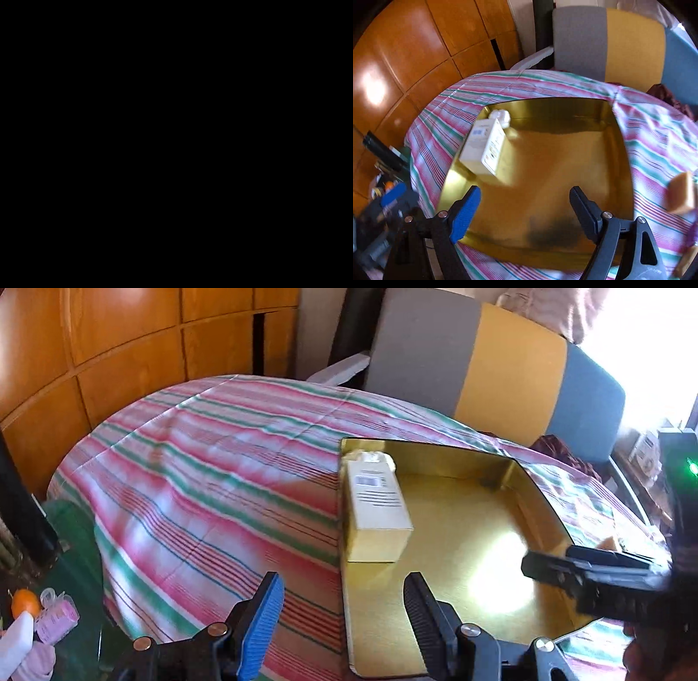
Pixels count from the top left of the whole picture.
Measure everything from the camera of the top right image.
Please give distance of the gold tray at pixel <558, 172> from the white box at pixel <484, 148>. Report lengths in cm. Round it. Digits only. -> 13
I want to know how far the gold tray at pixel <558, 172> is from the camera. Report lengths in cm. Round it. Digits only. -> 21
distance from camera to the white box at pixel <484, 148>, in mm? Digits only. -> 209
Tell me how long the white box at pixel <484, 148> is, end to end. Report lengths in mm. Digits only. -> 108
